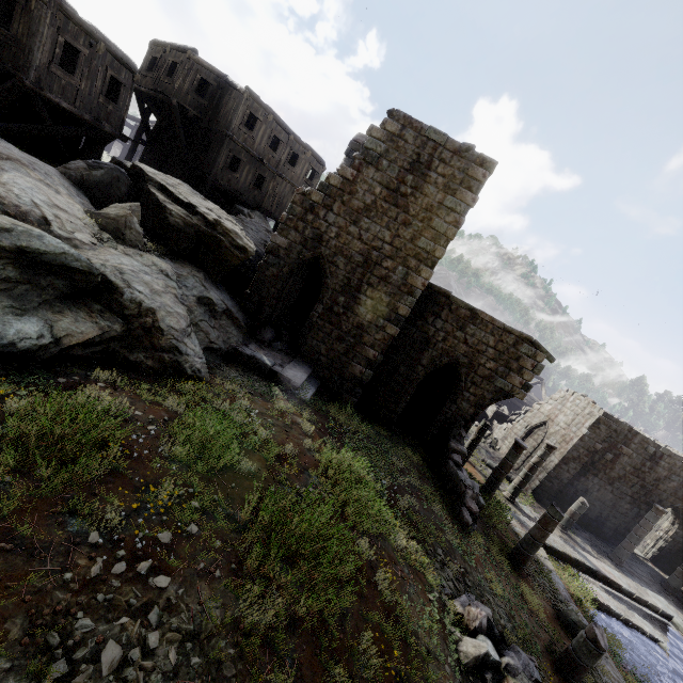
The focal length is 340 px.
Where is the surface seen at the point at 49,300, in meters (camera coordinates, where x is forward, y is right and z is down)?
(6.62, -5.66, -0.80)

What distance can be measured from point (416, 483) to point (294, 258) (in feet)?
30.0

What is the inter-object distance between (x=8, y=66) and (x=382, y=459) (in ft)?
60.3

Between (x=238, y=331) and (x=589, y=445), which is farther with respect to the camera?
(x=589, y=445)

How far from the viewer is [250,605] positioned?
13.6 ft

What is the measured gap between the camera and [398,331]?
43.3 feet

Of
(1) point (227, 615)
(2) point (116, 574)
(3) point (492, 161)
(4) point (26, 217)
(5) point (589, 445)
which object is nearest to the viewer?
(2) point (116, 574)

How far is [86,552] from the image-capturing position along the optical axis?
3.64 meters

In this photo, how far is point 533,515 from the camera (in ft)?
61.6

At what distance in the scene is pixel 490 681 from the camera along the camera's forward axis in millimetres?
6129

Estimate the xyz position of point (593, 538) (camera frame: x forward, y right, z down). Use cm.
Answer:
(2092, 1546, 1206)

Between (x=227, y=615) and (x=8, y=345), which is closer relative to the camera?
(x=227, y=615)

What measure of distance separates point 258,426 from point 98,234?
22.3 feet

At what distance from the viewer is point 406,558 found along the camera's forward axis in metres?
7.07

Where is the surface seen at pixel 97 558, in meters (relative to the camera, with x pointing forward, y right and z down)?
(3.64, -2.60, 2.31)

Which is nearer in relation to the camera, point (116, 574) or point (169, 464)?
point (116, 574)

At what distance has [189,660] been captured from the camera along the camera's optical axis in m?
3.40

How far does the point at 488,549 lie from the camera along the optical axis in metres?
11.0

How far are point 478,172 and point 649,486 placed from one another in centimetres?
2252

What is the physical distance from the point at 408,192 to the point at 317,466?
9.87 meters

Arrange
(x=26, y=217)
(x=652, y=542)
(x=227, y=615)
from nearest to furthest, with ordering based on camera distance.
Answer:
(x=227, y=615) < (x=26, y=217) < (x=652, y=542)

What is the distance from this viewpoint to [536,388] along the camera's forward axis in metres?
74.7

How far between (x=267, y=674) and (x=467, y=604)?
5.19m
